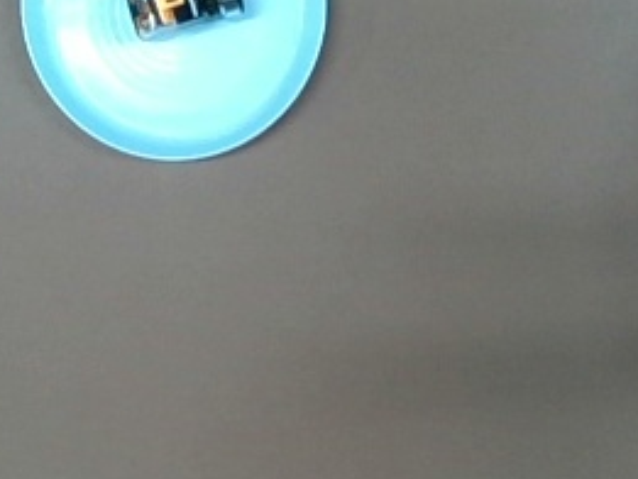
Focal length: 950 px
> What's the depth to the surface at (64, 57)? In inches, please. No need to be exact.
23 in
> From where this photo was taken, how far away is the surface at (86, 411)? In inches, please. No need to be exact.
24 in
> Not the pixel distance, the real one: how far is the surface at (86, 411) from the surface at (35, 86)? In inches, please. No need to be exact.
8 in
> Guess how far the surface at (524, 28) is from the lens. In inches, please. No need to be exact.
24 in
